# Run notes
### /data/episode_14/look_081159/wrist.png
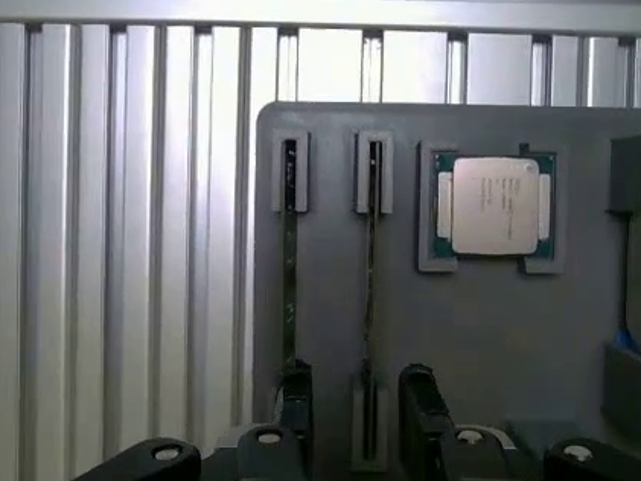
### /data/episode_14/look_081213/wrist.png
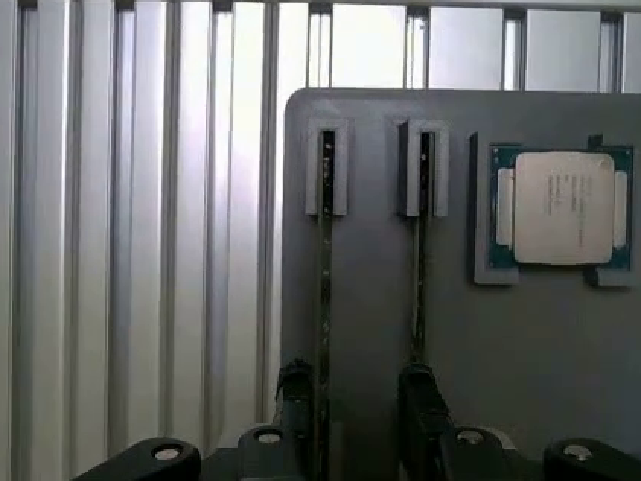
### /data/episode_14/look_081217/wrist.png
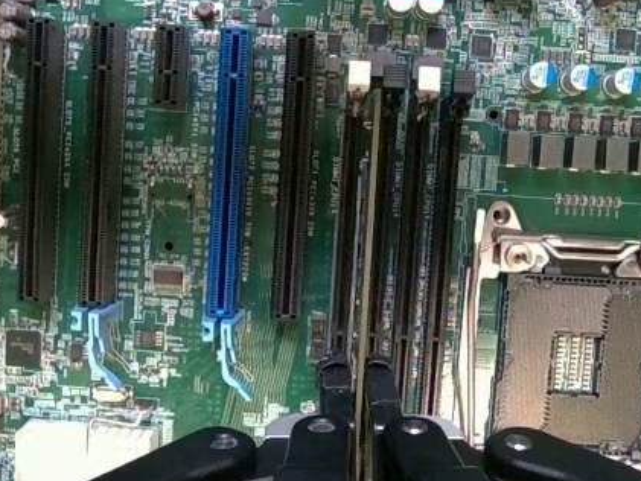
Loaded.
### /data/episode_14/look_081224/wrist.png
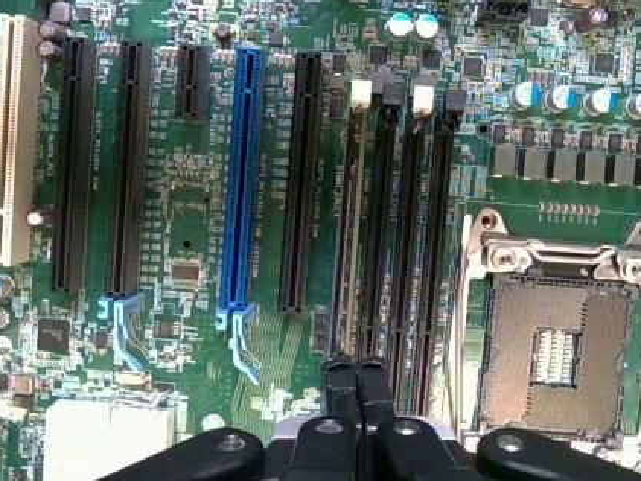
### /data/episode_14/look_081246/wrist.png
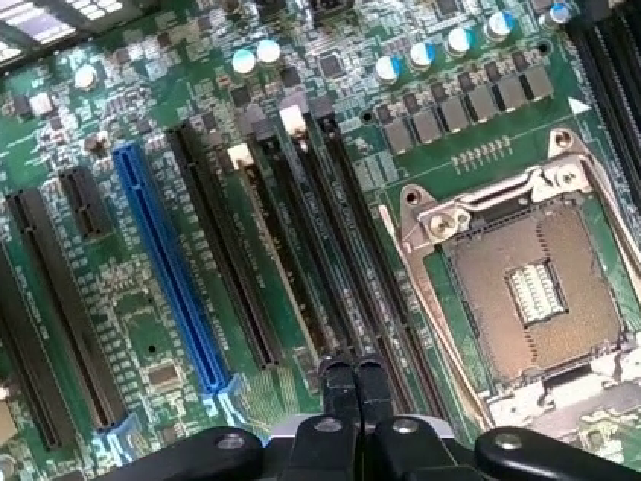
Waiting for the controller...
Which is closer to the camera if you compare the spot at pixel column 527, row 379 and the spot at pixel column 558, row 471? The spot at pixel column 558, row 471 is the nearer one.
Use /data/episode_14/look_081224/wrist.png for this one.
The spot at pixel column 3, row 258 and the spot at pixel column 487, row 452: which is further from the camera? The spot at pixel column 3, row 258 is farther.
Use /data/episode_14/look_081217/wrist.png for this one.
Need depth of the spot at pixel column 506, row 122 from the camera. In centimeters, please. I'd say 19.2 cm.
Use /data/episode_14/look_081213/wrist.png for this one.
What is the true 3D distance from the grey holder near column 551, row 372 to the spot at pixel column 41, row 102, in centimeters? I'd say 23.2 cm.
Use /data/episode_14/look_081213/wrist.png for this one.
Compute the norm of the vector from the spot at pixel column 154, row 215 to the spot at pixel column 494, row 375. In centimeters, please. It comes to 15.0 cm.
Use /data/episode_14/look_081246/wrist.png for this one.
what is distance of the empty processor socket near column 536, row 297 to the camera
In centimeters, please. Roughly 21.4 cm from the viewpoint.
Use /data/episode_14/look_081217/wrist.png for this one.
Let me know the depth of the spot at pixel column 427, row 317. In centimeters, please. Approximately 19.6 cm.
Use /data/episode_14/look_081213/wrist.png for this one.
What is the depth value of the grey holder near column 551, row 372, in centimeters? Maybe 24.2 cm.
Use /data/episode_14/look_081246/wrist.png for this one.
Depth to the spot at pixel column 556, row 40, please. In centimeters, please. It's 20.8 cm away.
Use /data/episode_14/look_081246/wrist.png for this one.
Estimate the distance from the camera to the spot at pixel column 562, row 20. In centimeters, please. Looks like 19.9 cm.
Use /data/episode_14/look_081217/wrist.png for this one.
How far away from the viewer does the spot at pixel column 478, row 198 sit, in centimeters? It's about 19.4 cm away.
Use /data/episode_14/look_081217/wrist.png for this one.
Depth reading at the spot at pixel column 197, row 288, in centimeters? The depth is 19.7 cm.
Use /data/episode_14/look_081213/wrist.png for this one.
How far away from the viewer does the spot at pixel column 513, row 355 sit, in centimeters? It's 24.1 cm away.
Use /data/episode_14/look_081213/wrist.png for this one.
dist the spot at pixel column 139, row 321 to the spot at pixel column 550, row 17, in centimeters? Roughly 20.8 cm.
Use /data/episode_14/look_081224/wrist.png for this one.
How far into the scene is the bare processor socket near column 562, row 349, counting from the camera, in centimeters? Somewhere near 21.7 cm.
